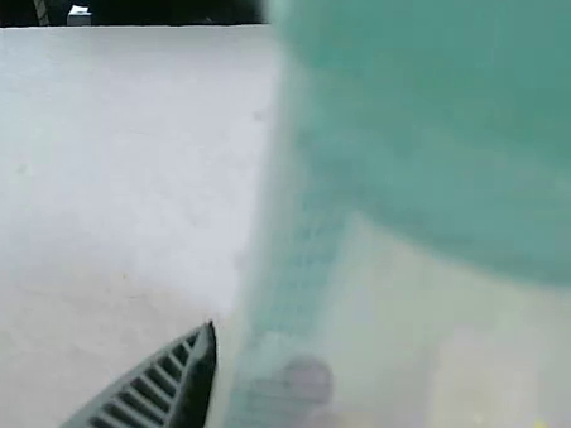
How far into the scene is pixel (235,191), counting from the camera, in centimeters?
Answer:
Depth: 32.7cm.
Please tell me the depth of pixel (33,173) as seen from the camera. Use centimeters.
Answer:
About 32.2cm.
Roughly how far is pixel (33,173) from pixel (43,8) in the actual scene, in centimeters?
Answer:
143.4cm or so.
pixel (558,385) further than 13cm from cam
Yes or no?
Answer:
yes
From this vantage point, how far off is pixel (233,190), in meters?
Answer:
Its depth is about 0.328m.
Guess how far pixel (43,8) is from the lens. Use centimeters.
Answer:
Approximately 154.7cm.
